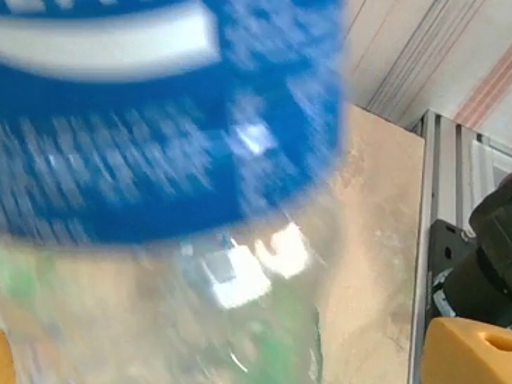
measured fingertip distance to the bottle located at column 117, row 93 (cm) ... 5.4
